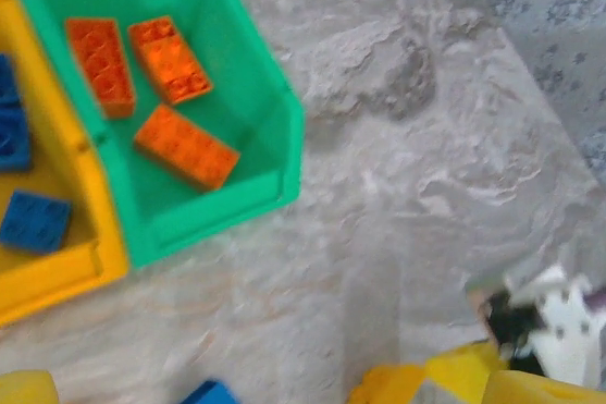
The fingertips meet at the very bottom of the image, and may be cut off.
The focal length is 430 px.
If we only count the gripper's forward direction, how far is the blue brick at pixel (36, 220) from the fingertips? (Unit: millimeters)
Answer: 148 millimeters
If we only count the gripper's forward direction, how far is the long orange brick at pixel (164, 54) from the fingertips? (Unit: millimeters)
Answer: 251 millimeters
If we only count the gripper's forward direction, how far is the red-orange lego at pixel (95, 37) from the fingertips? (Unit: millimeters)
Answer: 237 millimeters
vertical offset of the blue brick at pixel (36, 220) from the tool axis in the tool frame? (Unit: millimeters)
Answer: down by 24 millimeters
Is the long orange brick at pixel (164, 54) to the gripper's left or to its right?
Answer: left
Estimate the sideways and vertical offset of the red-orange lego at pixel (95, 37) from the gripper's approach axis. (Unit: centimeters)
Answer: left by 11.5 centimeters; up by 6.9 centimeters
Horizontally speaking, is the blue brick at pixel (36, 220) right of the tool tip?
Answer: no
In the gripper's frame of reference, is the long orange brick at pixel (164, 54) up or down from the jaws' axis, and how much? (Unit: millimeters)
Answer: up by 57 millimeters
